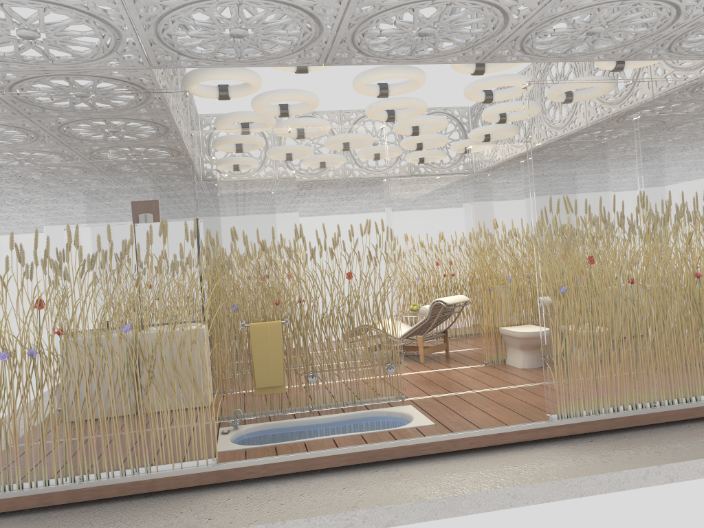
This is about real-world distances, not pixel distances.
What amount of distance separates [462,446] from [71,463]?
272cm

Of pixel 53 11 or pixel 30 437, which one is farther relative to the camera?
pixel 30 437

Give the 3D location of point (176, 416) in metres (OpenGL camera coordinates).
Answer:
(-1.20, -1.04, -4.15)

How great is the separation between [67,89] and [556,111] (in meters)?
3.72

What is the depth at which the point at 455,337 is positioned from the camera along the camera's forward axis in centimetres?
975

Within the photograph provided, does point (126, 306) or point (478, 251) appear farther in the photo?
point (478, 251)

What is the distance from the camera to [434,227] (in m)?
9.71

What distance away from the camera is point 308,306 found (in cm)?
557

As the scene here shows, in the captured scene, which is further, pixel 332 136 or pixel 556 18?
pixel 332 136

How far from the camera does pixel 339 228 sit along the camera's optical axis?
18.5 feet

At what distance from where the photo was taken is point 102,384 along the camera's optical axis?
407 cm

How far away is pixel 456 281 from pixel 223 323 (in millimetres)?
5174

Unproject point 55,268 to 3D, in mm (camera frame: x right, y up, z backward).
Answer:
(-1959, -30, -4026)

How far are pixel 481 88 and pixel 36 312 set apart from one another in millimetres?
4579

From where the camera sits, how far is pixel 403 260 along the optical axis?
9.61 m

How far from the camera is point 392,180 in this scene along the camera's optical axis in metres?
9.59

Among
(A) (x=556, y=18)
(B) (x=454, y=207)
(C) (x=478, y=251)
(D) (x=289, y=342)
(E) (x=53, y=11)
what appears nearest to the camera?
(E) (x=53, y=11)

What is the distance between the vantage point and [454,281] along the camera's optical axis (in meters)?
9.76

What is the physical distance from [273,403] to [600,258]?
3.04m

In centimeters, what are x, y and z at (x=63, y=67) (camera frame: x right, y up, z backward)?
(-194, 133, -411)

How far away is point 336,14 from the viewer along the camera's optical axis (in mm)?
3581

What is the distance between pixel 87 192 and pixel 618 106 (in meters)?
3.99

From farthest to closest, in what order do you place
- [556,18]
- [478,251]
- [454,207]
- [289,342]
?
[454,207] > [478,251] > [289,342] > [556,18]
